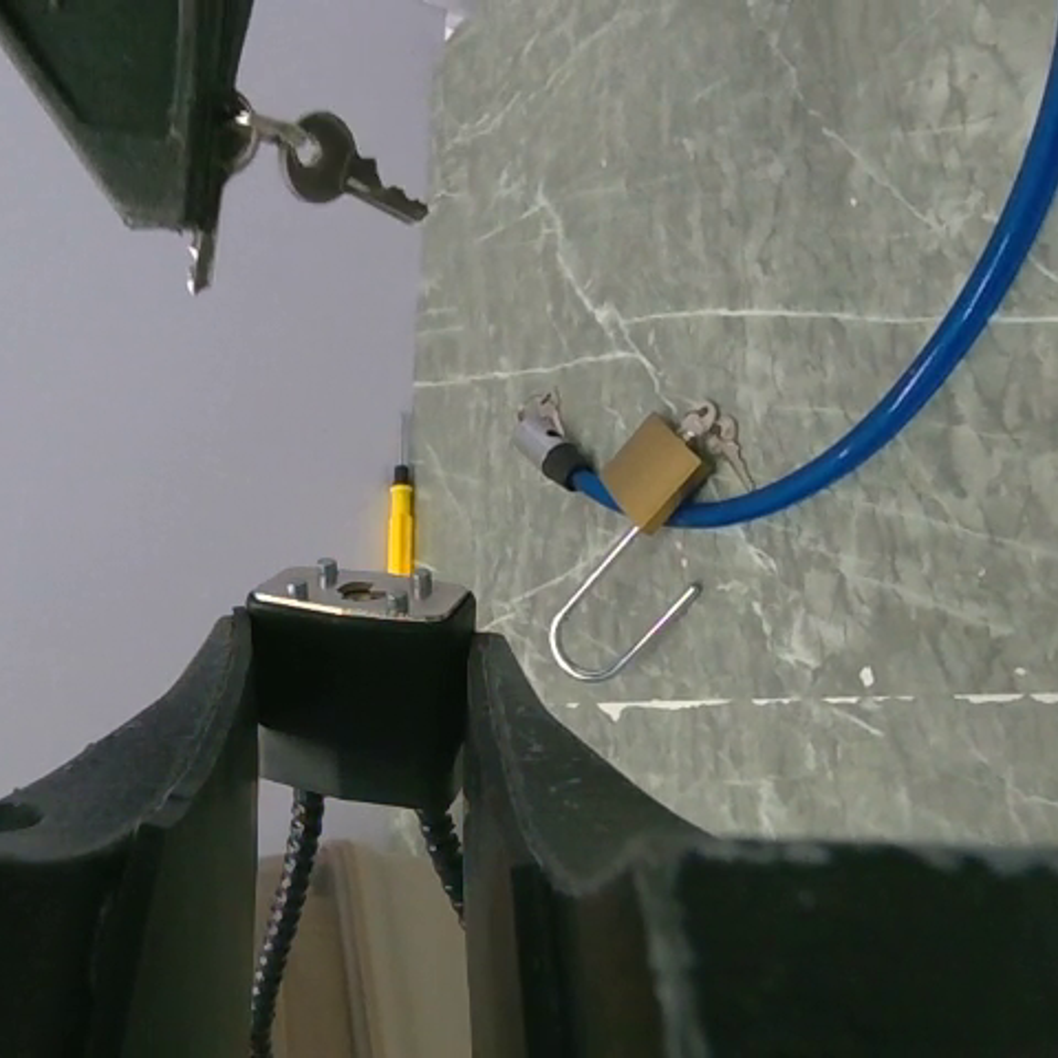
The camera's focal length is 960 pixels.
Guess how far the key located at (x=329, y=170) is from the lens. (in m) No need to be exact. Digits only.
0.16
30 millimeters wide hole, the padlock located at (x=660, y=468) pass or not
No
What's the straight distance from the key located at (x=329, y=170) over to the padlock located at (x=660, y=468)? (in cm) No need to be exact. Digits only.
34
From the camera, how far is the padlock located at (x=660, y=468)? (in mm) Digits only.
475
